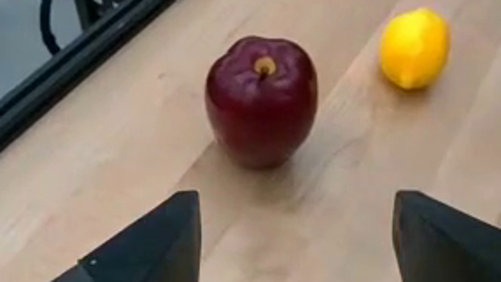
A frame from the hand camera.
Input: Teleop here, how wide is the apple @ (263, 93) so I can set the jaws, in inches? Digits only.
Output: 2.6
